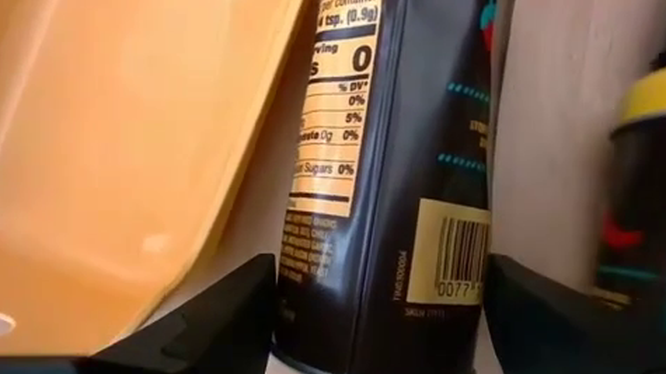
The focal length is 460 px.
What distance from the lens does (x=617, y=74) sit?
132 mm

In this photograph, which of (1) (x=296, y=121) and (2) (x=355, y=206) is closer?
(2) (x=355, y=206)

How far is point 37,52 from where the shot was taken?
0.470 feet

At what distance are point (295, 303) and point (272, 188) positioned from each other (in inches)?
2.06

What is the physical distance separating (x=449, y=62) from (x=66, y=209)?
0.121 metres

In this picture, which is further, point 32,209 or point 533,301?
point 32,209

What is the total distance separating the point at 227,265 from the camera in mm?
136

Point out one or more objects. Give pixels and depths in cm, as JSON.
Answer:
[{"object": "shallow orange plastic tray", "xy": [70, 123], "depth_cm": 14.1}, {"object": "yellow-and-black nutrition label", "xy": [334, 123], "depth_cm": 9.1}]

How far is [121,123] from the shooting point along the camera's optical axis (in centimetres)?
13.9

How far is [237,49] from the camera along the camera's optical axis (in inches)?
5.45

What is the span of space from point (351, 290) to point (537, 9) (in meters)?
0.105

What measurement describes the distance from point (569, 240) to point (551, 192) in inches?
0.57

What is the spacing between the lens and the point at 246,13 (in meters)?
0.139

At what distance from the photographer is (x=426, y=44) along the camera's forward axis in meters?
0.086

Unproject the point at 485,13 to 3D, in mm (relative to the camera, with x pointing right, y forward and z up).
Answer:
(30, 89, 34)

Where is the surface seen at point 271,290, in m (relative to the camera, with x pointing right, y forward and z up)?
(-0.013, 0.094, -0.022)

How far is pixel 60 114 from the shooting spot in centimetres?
14.1
